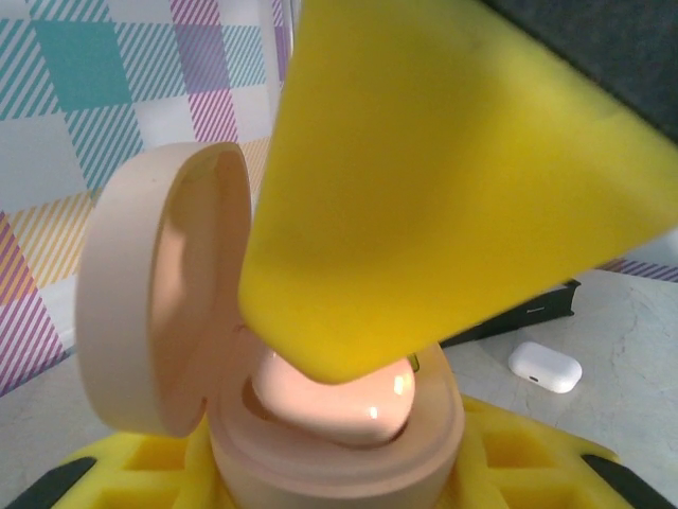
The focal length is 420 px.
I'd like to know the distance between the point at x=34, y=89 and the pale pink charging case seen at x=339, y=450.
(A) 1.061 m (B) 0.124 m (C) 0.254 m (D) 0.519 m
(D)
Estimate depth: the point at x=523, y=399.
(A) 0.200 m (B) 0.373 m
(B)
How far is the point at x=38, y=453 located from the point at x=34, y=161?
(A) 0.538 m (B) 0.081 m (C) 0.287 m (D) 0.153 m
(C)
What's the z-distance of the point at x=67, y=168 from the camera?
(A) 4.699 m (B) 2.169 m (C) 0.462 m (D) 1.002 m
(C)
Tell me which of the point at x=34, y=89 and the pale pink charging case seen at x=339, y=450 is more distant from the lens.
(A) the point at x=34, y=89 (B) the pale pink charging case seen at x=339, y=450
(A)
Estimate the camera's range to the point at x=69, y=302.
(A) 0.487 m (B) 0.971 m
(A)
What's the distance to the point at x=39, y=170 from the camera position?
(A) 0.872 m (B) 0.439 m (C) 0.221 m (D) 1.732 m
(B)
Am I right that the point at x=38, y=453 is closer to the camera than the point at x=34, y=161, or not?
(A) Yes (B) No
(A)
